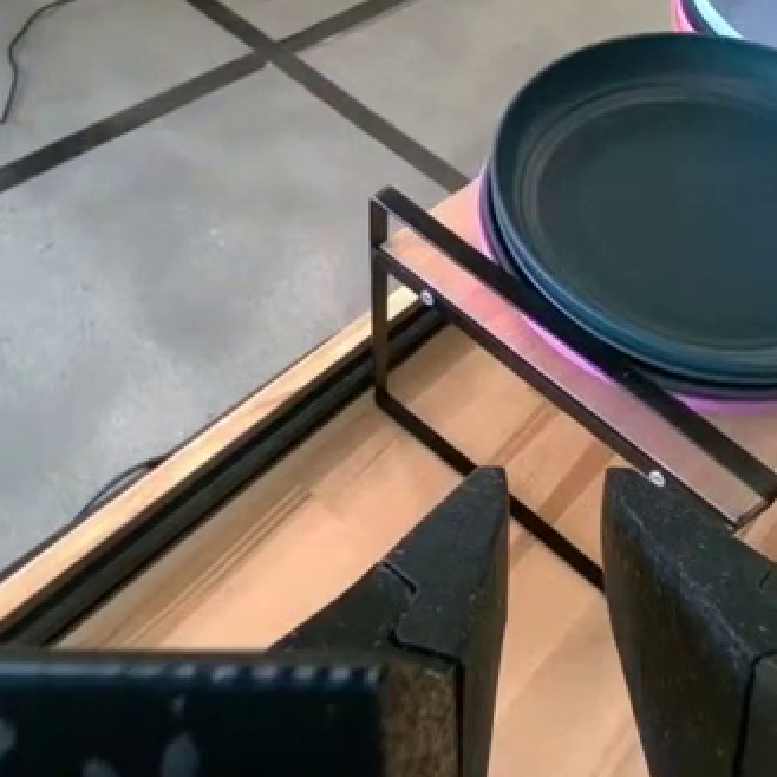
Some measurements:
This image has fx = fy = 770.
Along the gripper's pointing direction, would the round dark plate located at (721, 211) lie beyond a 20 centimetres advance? Yes.
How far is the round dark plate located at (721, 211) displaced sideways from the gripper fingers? Right by 9 centimetres.
